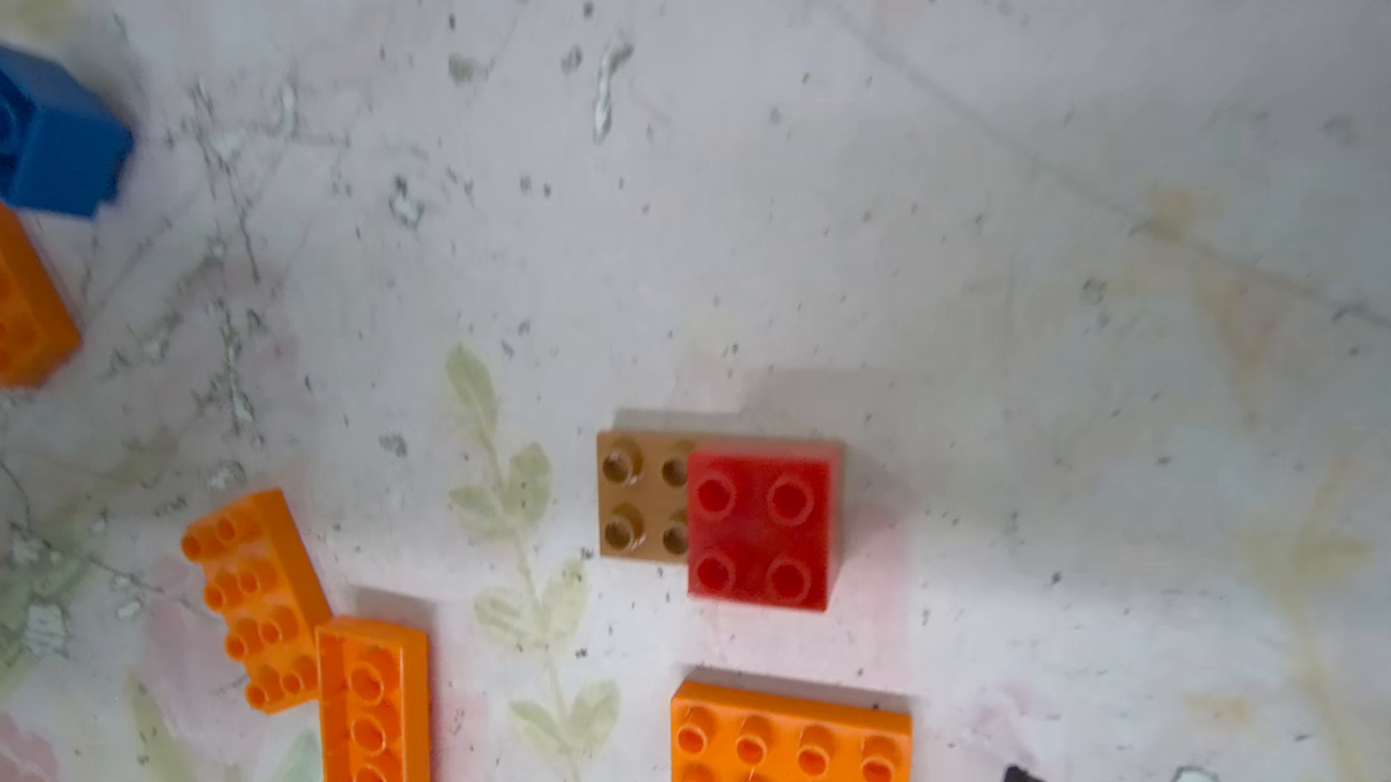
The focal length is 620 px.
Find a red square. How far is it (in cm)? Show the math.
Pixel: (766, 487)
Opposite edges: (689, 523), (839, 526)
Size in pixels = sqrt((839 - 689)^2 + (526 - 523)^2) = 150 px
Actual size: about 3.3 cm
Depth = focal length * actual size / size in pixels = 620 * 3.3 / 150 = 13.6 cm
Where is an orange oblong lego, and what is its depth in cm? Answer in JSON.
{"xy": [784, 764], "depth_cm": 16.3}
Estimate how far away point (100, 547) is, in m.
0.22
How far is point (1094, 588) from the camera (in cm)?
14.7
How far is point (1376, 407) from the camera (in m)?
0.13
